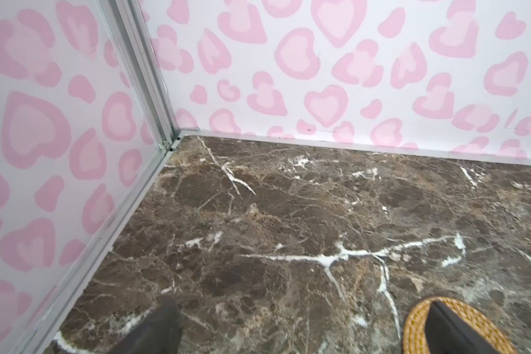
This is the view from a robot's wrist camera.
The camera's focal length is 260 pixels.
Q: Should you shift left or right to be lined up with the tan rattan coaster at pixel column 416, row 351? Tell me briefly.
A: Looks like right.
